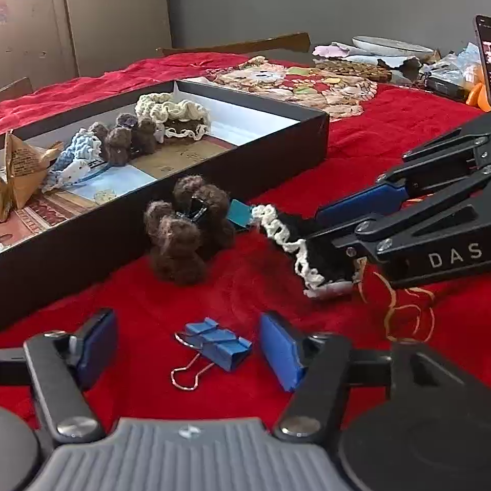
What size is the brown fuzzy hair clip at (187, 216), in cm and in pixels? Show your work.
True size ≈ 5.6 cm
Opposite edges: (181, 179), (198, 282)
Size in the image = √((198 - 181)² + (282 - 179)²) = 104 px
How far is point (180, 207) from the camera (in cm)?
20.7
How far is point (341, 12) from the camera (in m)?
0.958
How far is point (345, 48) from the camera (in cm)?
76.7
